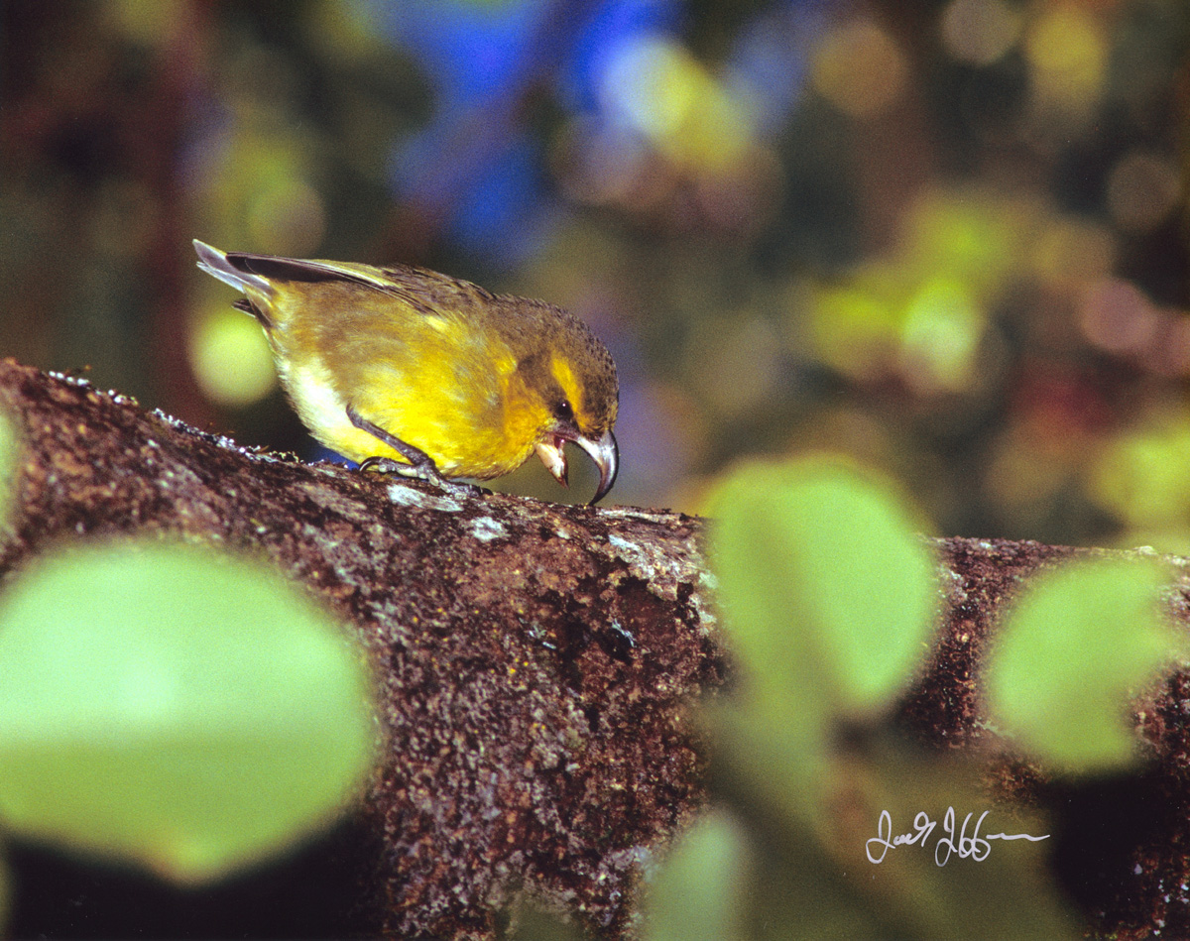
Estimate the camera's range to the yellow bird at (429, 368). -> around 44.2cm
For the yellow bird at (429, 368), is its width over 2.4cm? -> yes
